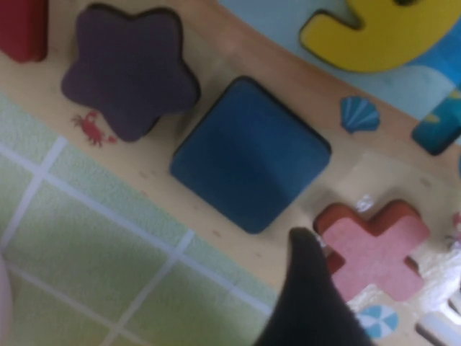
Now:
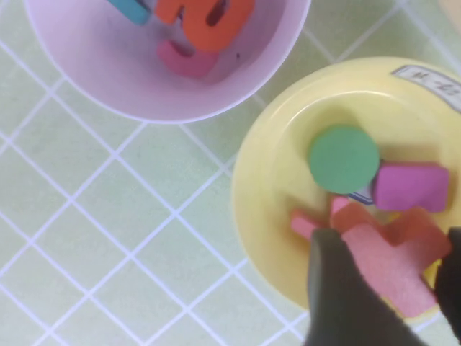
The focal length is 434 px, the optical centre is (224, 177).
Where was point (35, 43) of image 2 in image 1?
out of view
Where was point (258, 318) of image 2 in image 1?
out of view
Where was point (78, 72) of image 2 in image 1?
out of view
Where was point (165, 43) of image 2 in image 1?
out of view
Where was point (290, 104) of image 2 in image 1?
out of view
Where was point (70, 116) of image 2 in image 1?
out of view
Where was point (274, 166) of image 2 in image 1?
out of view
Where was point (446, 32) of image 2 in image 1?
[250, 280]
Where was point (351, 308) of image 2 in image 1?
on the gripper
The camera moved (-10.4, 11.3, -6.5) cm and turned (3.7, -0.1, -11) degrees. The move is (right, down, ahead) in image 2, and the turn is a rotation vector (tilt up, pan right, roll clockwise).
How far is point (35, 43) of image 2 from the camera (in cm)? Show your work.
Same point in image 1: out of view, so can't triangulate
Estimated depth ~ 23.7 cm
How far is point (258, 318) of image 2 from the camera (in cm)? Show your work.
Same point in image 1: out of view, so can't triangulate
Estimated depth ~ 26.2 cm
